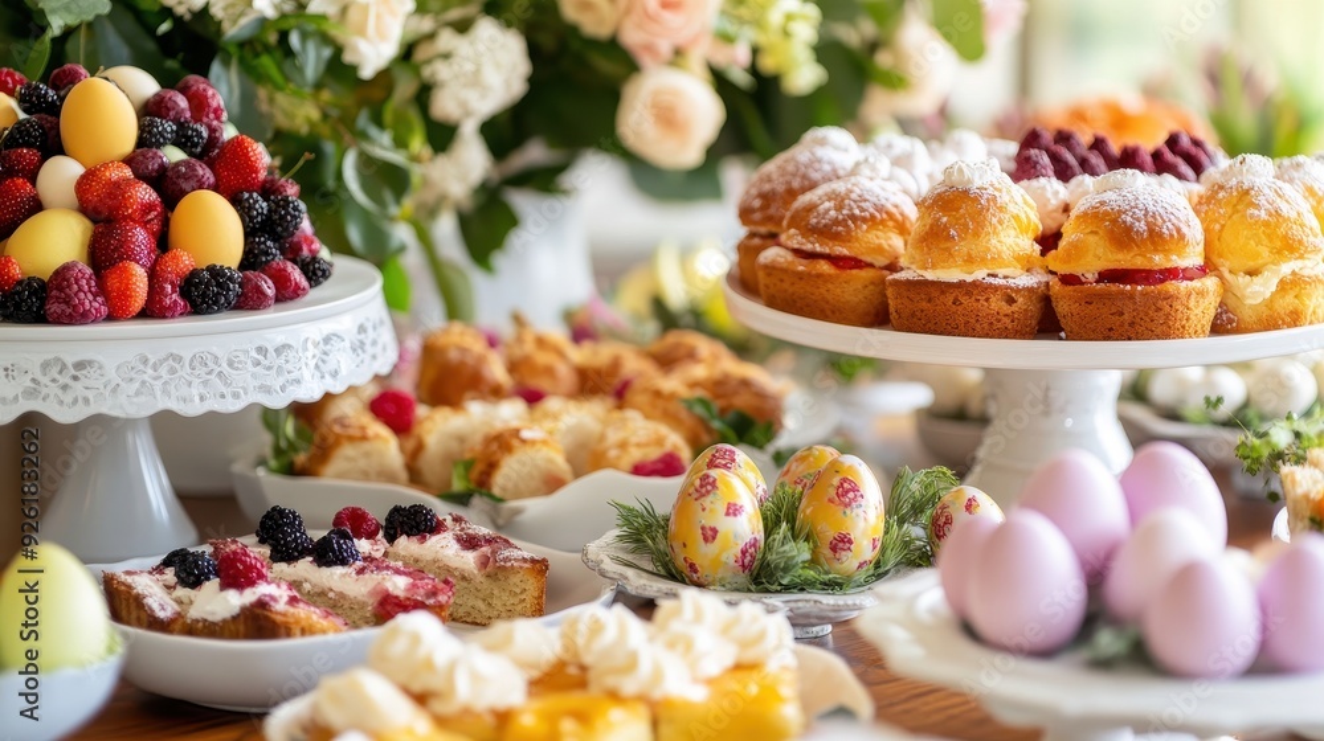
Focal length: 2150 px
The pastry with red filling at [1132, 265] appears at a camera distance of 1.033 m.
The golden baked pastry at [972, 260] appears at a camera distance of 1.050 m.
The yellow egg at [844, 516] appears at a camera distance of 0.946 m.
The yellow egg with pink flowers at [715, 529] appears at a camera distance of 0.942 m.
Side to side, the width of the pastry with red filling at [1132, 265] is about 0.081 m.
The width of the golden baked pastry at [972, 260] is 0.071 m.
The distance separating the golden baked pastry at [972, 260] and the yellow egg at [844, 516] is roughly 0.173 m.
